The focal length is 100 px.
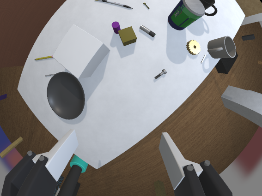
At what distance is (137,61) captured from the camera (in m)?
0.29

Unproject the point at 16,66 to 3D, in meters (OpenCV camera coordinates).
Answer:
(-2.190, -0.621, 1.024)

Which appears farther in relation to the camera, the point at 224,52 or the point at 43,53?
the point at 43,53

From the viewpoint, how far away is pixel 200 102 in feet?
4.03

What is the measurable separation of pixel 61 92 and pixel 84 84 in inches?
3.93

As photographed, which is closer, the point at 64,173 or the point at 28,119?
the point at 28,119

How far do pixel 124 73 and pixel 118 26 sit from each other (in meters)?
0.14

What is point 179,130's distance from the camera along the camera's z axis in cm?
133.3

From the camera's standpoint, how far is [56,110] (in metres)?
0.30

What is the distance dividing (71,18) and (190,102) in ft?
4.74

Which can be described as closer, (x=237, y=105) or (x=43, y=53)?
(x=43, y=53)

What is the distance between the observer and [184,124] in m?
1.31

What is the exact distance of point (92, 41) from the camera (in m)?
0.20

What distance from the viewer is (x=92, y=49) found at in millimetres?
202

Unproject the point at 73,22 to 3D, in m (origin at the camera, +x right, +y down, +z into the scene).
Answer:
(-0.195, -0.261, 0.248)

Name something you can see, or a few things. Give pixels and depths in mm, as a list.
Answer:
- bowl [65,95]: 308 mm
- box [80,52]: 203 mm
- can [186,12]: 159 mm
- gear [191,47]: 260 mm
- cylinder [116,27]: 220 mm
- bolt [161,73]: 288 mm

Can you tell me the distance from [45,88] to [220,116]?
218.9cm

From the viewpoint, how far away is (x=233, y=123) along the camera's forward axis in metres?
1.35
